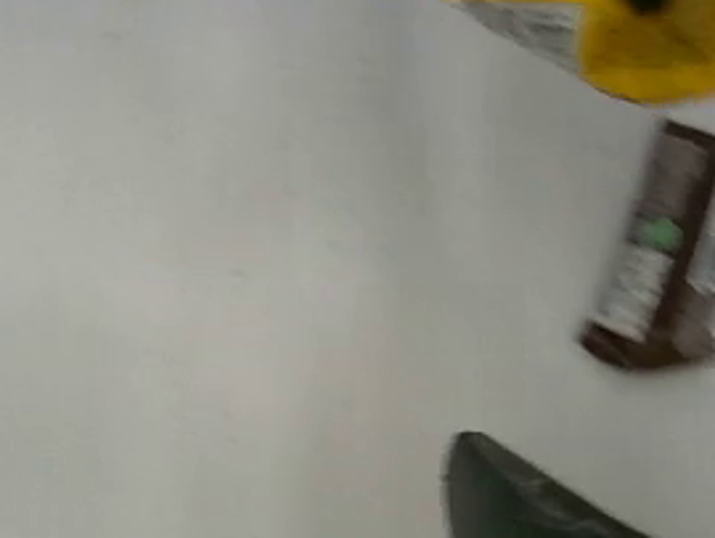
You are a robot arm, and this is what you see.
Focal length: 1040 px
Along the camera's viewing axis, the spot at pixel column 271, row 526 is 42 centimetres out.
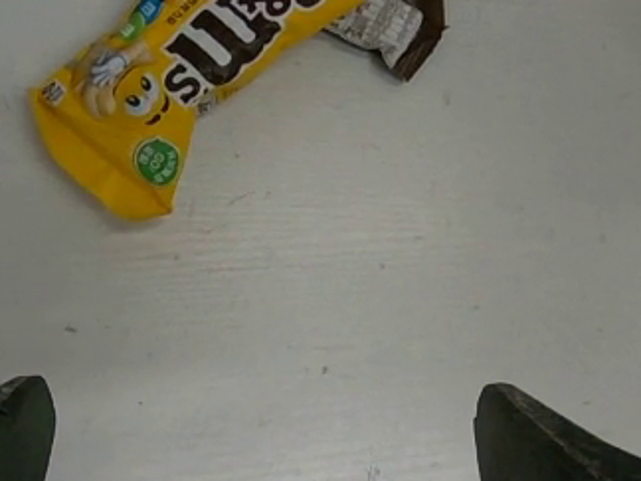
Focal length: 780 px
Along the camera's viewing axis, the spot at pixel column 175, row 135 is 25 centimetres out.
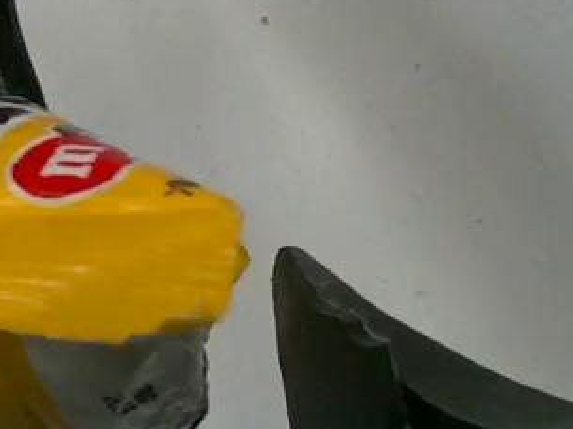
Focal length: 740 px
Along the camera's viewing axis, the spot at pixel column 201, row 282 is 7 centimetres out.
